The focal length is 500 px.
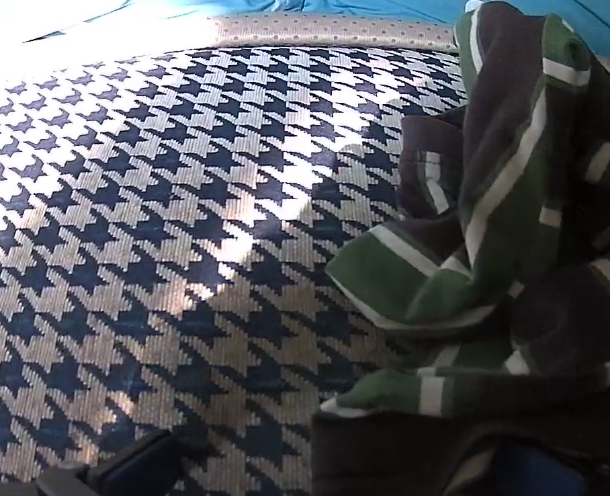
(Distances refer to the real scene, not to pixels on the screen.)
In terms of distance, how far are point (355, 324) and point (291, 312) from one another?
0.075ft

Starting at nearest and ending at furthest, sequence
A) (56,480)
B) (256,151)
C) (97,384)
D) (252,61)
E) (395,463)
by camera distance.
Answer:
(56,480), (395,463), (97,384), (256,151), (252,61)

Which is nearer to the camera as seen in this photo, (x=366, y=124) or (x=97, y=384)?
(x=97, y=384)

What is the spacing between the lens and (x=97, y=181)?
21.7cm

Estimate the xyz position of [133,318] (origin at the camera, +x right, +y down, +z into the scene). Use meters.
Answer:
(-0.062, 0.024, 0.172)

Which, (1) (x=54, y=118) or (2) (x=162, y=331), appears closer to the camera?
(2) (x=162, y=331)

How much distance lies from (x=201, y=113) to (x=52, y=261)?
109 millimetres

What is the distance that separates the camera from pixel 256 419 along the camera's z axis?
0.494 feet

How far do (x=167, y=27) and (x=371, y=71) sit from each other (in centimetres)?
14.3

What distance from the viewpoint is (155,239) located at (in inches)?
7.67

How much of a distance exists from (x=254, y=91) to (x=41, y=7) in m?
0.192

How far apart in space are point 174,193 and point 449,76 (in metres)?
0.183

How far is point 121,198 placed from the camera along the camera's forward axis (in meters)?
0.210

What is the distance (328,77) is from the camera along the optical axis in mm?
278

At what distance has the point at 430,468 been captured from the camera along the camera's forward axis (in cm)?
12.6

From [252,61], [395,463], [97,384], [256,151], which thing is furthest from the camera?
[252,61]

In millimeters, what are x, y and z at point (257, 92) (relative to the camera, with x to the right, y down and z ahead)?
(-26, -86, 265)

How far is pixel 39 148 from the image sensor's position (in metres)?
0.236

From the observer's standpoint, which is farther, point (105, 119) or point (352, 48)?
point (352, 48)

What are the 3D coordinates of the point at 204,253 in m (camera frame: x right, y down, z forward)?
(-0.039, 0.001, 0.192)

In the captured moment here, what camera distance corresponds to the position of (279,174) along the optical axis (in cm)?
22.1

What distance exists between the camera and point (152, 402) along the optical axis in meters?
0.152

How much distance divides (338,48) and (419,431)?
252 millimetres
